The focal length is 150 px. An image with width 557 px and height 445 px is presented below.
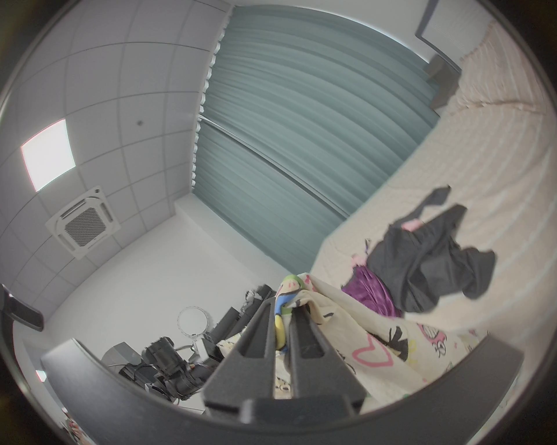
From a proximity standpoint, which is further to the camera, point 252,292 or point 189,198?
point 189,198

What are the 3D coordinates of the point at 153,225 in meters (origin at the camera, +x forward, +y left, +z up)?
(2.476, 2.483, -0.066)

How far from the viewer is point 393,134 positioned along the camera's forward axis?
987 millimetres

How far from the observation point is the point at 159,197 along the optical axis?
2.240 metres

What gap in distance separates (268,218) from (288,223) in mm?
317

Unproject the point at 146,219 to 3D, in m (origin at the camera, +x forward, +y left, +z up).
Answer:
(2.200, 2.408, 0.057)

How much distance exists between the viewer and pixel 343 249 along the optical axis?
0.951m

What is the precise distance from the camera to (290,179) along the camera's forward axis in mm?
1719

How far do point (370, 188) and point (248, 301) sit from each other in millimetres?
2328

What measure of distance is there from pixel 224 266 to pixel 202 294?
2.084ft

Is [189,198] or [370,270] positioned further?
[189,198]

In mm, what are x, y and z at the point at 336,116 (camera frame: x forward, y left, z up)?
(1147, -537, 976)

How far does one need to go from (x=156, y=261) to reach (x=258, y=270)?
1866mm

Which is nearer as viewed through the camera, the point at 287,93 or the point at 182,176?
the point at 287,93

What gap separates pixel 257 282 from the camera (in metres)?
2.498

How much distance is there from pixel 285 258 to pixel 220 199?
1.555m

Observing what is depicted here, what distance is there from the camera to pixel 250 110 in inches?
58.29

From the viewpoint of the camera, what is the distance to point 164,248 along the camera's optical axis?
93.57 inches

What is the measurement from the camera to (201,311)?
6.635ft

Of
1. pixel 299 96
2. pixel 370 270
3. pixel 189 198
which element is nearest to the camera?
pixel 370 270

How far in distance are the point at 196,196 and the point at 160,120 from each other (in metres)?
1.725

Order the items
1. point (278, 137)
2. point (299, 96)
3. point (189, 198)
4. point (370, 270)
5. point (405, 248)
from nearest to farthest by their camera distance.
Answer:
point (405, 248), point (370, 270), point (299, 96), point (278, 137), point (189, 198)

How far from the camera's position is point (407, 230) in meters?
0.365
